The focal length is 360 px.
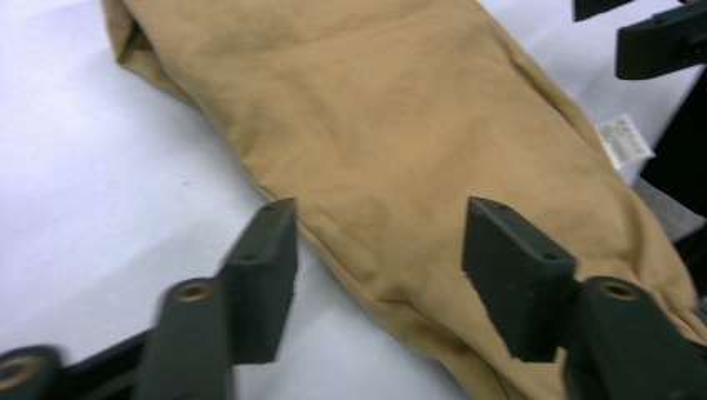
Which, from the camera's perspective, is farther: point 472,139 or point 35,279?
point 472,139

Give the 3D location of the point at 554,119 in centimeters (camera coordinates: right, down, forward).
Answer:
(10.8, -4.4, 19.4)

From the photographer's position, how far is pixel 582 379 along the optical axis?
0.206 ft

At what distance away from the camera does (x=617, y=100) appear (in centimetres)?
25.6

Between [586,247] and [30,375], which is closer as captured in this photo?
[30,375]

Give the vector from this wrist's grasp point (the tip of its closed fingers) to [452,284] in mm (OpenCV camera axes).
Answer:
(25, 22, 14)

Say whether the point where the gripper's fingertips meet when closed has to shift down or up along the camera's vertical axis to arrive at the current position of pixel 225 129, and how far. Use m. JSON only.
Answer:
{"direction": "up", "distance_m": 0.036}

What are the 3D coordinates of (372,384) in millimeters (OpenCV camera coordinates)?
(7, 67, 132)

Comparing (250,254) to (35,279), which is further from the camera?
(35,279)

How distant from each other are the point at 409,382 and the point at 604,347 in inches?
3.73

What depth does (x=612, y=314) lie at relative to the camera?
59 mm

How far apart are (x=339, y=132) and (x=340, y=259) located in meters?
0.056

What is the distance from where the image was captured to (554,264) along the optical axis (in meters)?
0.068

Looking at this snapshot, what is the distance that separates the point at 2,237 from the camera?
0.119m

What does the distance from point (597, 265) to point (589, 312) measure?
0.414ft

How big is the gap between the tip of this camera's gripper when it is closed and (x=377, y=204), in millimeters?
34

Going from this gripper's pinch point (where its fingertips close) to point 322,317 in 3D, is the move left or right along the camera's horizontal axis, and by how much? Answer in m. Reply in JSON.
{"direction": "left", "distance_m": 0.021}

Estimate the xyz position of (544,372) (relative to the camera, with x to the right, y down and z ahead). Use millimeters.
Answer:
(64, 58, 120)

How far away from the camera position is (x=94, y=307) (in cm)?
11.8

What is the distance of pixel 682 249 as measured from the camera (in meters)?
0.361

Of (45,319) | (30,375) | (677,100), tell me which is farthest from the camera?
(677,100)

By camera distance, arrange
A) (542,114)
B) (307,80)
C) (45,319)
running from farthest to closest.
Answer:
(542,114), (307,80), (45,319)

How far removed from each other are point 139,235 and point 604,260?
198mm

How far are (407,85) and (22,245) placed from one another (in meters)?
0.166

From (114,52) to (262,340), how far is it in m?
0.152

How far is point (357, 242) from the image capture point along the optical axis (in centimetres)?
14.1

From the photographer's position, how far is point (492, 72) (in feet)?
0.654
